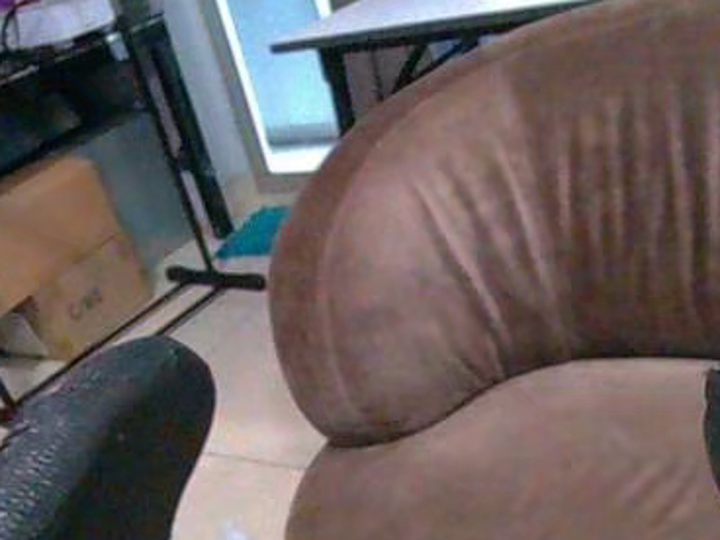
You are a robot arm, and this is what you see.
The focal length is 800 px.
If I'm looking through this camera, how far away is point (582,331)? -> 857 millimeters.
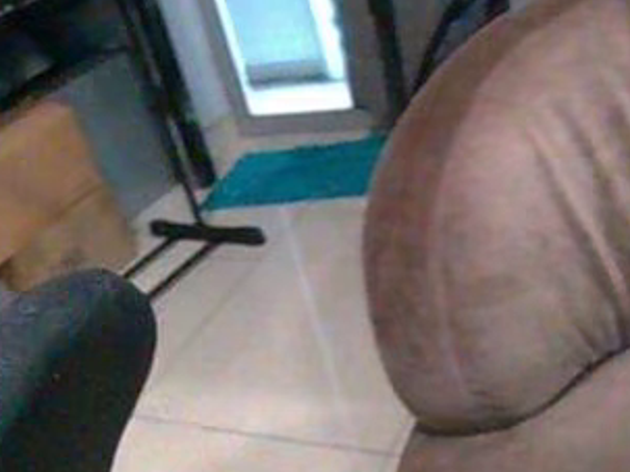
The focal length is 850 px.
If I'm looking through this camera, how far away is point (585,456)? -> 681 millimeters.
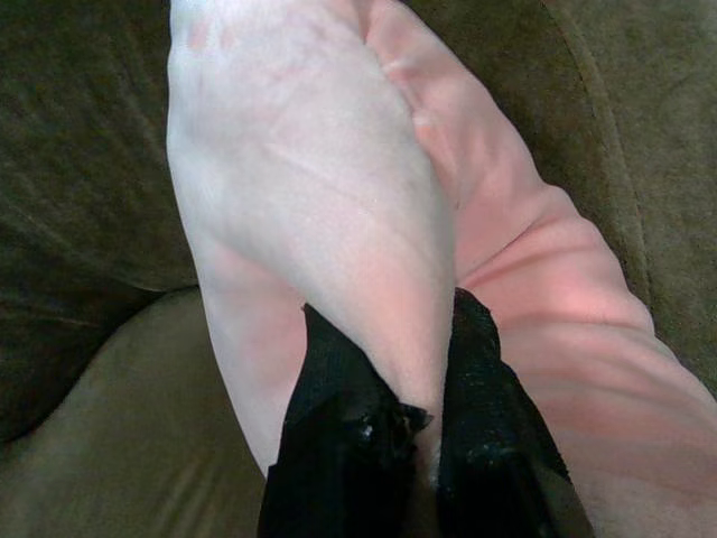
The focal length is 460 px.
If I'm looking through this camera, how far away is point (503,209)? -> 134 millimeters.
